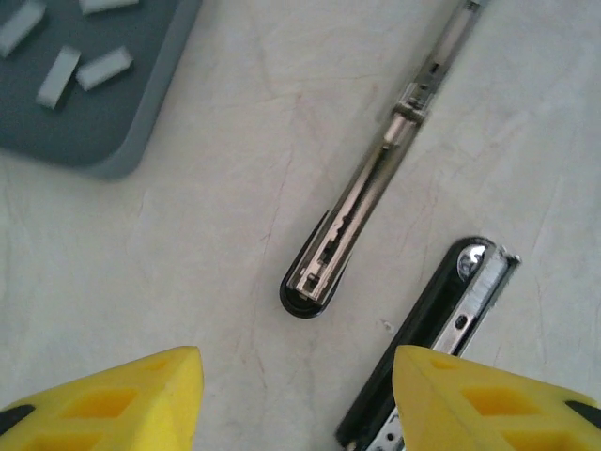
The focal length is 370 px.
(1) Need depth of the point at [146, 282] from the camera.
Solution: Maybe 21.7 centimetres.
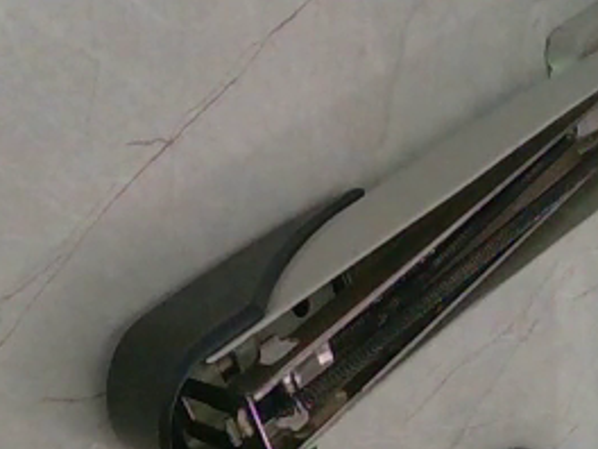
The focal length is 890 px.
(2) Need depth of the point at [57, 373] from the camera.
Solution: Maybe 13.5 centimetres.
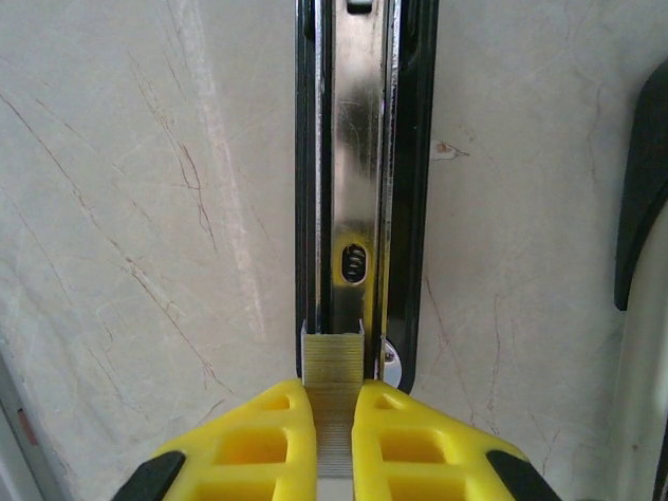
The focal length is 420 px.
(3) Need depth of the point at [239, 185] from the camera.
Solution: Maybe 12.0 centimetres.
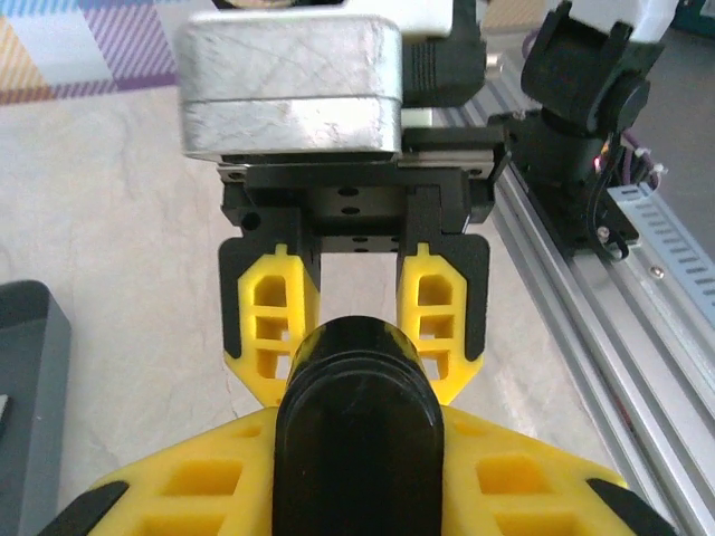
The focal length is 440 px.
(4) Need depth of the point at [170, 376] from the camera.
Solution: Maybe 31.9 centimetres.
